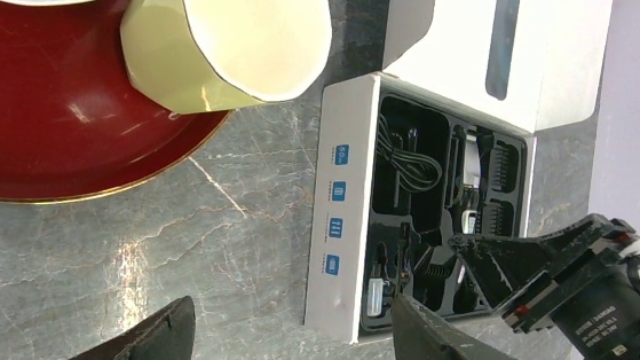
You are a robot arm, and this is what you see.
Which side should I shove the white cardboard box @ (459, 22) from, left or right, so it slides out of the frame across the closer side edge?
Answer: Left
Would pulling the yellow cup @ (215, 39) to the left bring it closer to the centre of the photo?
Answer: No
